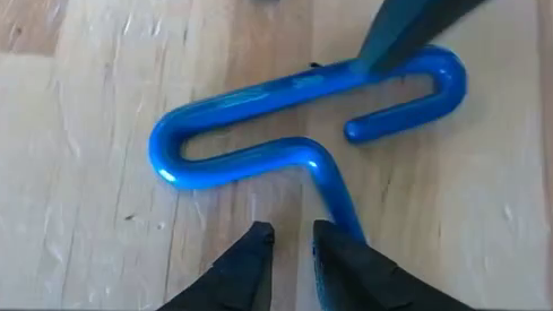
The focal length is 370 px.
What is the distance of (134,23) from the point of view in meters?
0.128

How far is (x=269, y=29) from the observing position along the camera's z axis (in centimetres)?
13.0

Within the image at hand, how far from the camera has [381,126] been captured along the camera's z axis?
11.9cm

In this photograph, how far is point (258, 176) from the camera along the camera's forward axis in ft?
0.378

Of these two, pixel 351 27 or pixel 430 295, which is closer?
pixel 430 295

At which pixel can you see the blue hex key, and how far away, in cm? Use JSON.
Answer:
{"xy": [293, 153], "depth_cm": 11.4}

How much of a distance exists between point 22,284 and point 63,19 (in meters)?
0.088

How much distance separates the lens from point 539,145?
0.125m

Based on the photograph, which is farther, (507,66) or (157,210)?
(507,66)

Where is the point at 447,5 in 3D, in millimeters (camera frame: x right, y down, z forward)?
(31, -27, 69)

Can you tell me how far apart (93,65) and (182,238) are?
0.217ft

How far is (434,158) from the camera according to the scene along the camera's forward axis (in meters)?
0.121

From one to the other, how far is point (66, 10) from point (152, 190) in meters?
0.073

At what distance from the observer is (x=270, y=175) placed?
116 mm

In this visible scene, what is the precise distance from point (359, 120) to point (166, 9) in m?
0.077

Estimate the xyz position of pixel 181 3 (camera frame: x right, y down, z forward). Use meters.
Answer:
(-0.034, -0.054, 0.131)

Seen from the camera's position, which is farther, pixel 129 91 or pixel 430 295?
pixel 129 91

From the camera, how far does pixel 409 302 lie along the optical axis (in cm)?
6.0
